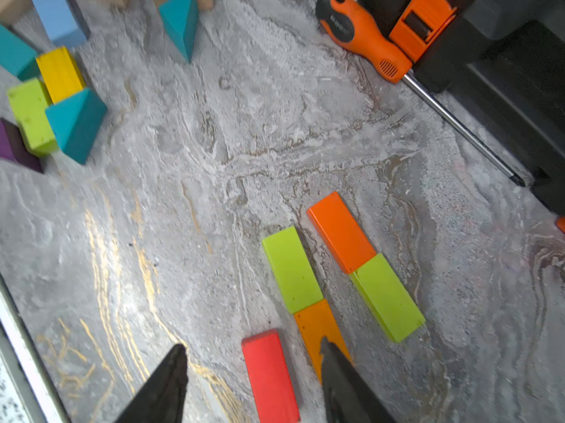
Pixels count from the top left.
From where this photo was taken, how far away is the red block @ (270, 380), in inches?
7.6 inches
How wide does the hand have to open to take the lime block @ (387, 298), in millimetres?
33 millimetres
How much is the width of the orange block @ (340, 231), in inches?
1.2 inches
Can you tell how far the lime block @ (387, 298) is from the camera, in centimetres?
20.8 centimetres
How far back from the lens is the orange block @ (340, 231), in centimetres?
21.8 centimetres
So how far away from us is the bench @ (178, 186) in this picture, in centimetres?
23.3 centimetres
